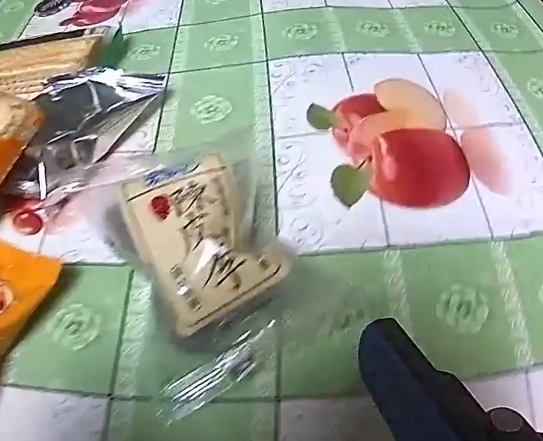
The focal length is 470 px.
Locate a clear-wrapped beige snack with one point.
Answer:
(203, 242)

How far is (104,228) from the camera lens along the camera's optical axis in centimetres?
19.5

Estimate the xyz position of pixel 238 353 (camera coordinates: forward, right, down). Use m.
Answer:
(0.159, -0.010, 0.046)

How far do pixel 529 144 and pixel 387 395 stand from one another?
0.555 feet

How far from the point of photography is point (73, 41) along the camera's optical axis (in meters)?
0.26

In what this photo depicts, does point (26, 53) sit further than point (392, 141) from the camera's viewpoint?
Yes

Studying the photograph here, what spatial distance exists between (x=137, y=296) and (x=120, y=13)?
240mm

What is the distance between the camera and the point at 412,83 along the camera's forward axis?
9.48 inches

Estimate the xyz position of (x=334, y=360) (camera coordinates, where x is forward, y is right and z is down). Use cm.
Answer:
(15.5, 2.3, 4.7)

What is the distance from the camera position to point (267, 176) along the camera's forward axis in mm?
207

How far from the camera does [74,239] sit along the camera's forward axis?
7.53 inches

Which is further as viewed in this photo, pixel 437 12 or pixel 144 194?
pixel 437 12

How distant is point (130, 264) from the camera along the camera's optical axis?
0.18 meters

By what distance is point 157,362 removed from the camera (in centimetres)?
15.8

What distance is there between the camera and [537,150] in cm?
20.7

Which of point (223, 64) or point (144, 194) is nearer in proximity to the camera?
point (144, 194)

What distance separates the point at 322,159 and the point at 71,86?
5.33 inches

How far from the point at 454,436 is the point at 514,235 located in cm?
13.1
